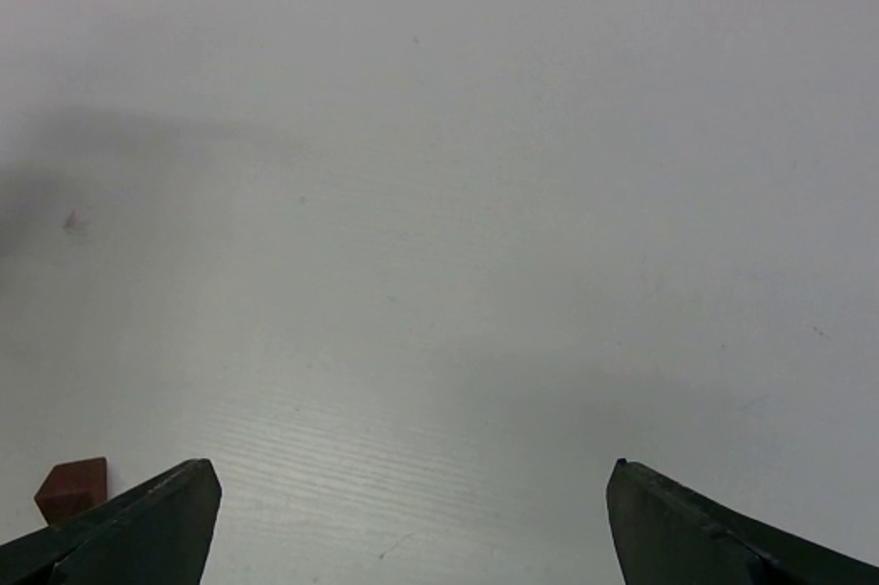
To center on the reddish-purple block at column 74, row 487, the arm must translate left.
